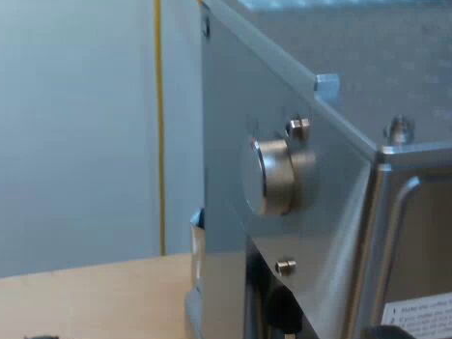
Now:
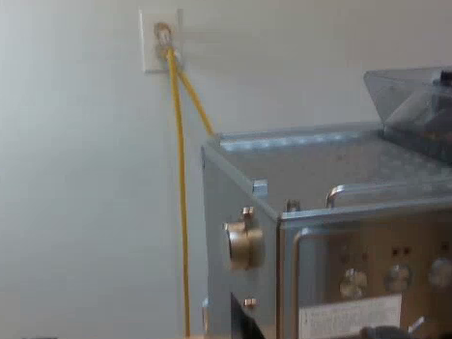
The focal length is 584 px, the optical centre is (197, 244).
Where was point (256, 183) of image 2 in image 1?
[321, 78]
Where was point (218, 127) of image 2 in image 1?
out of view
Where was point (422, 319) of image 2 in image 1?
out of view
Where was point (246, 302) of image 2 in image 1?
[280, 266]
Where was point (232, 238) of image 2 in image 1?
[267, 166]
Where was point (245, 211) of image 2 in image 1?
[296, 123]
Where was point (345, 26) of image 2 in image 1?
out of view
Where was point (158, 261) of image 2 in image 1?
[132, 149]
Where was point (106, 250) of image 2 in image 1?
[71, 135]
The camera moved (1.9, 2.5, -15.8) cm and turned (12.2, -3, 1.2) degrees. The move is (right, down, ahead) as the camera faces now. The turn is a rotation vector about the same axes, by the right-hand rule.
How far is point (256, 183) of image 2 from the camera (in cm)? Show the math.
In image 1: (321, 78)
Lens distortion: small
Without the rotation = (321, 78) rotated by (-12.2, 3, -1.2) degrees = (346, 203)
Parallax in x = 346 - 256 = 90 px
Pixels from centre = 346 - 197 = 149 px
Depth = (focal length · move right - pixels from centre · move ahead) / parallax = (584 · 1.9 - 149 · (-15.8)) / 90 = (1109.6 - (-2354.2)) / 90 = 3463.8 / 90 = 38.5 cm
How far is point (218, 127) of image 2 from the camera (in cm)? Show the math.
In image 1: out of view, so can't triangulate
Depth by eye ≈ 127.1 cm
